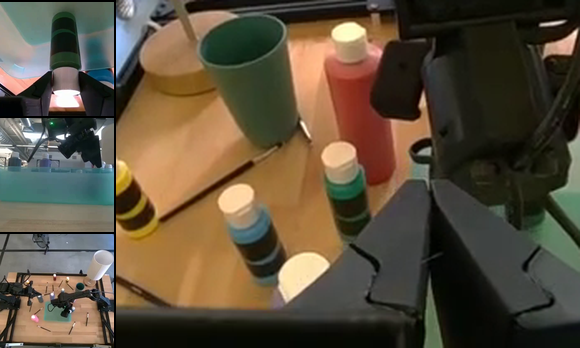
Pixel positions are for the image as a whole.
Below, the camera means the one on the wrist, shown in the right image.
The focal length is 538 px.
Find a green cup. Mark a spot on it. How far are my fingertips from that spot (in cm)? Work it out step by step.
Where the fingertips would meet: pixel (424, 204), depth ≈ 11.0 cm
Green cup: pixel (250, 70), depth ≈ 48.7 cm
Ahead = object depth - fingertip depth = 48.7 - 11.0 = 37.7 cm
Right of the fingertips ≈ -12.2 cm
Down from the fingertips ≈ -5.5 cm
Straight-line distance = sqrt(ahead^2 + right^2 + down^2) = sqrt(37.7^2 + (-12.2)^2 + (-5.5)^2) = 40.0 cm
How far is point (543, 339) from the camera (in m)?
0.050
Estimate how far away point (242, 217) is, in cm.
39.4
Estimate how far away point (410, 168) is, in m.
0.529
